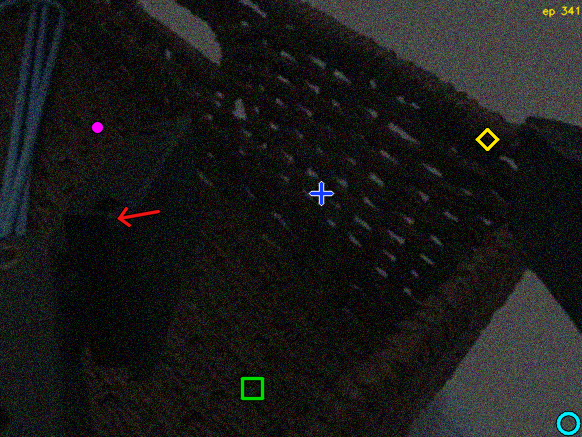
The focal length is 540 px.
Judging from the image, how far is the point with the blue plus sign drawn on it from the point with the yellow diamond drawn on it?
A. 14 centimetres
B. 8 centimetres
B
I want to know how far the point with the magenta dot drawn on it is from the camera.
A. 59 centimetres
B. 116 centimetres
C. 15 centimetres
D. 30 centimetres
D
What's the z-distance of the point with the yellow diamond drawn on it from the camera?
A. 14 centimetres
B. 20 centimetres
A
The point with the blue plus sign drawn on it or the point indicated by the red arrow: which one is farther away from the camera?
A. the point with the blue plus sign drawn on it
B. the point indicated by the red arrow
A
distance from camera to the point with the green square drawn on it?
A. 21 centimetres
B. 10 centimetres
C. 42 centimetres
A
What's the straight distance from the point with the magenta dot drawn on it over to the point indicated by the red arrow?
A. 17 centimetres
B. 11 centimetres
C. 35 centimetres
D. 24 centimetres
D
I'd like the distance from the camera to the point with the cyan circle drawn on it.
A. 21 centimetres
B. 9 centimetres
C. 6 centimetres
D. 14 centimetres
A
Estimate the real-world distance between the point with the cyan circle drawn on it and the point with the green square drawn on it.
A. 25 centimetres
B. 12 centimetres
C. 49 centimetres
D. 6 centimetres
B
